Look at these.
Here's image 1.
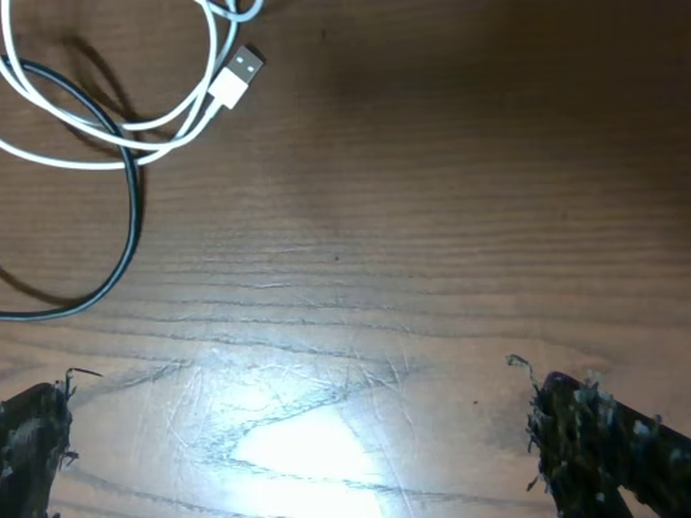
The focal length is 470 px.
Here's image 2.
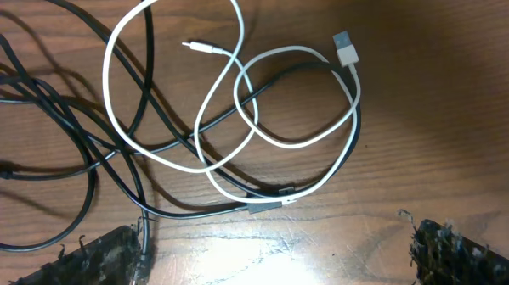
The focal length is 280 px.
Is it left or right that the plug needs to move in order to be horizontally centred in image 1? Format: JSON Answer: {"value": "right"}
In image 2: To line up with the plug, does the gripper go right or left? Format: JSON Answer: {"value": "right"}
